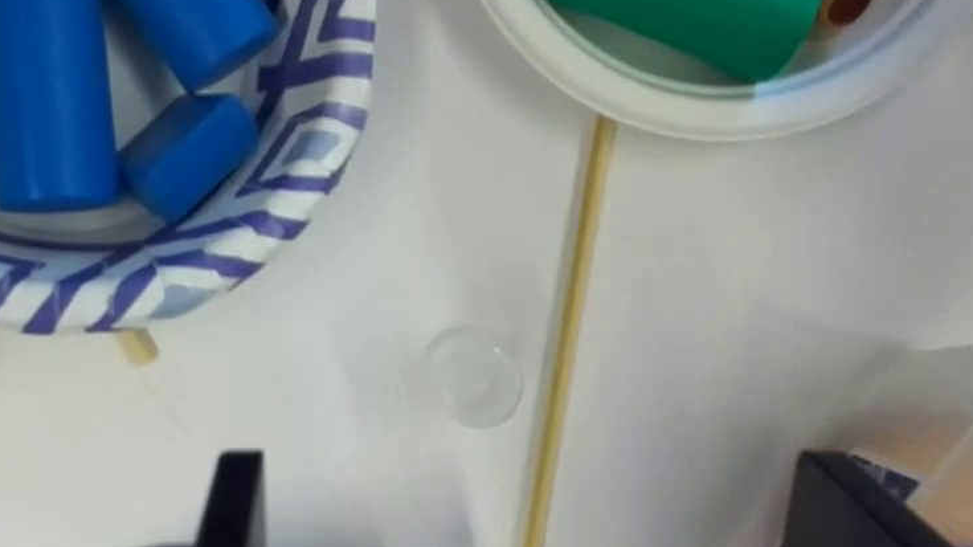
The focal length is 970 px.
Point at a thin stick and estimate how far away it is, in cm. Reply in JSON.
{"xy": [596, 166], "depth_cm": 27.5}
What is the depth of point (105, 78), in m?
0.23
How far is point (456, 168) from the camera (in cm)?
27.5
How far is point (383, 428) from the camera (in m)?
0.28
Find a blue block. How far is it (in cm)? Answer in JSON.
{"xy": [196, 143], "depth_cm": 23.3}
